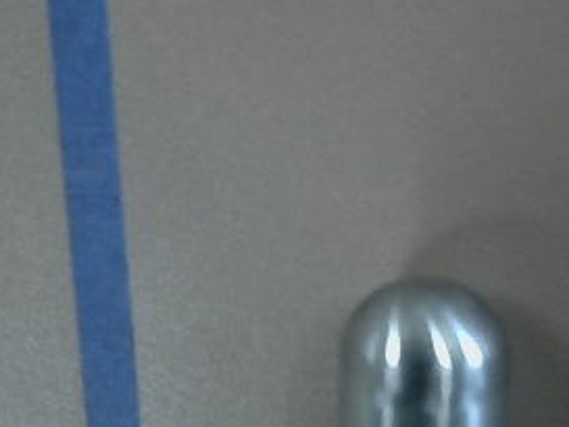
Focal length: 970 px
The surface at (161, 323) vs the surface at (501, 76): is the first one nearer the camera? True or false?
False

The surface at (407, 375) vs the surface at (282, 278): is the first one nearer the camera? True or false?
True

Using depth, how far is the surface at (238, 1) from the surface at (11, 167)?
Approx. 4.8 centimetres

How distant is the surface at (196, 53) from the surface at (501, 76)?
Approx. 4.6 centimetres

The surface at (196, 53) is how far from the camera?
Approx. 14.7 centimetres

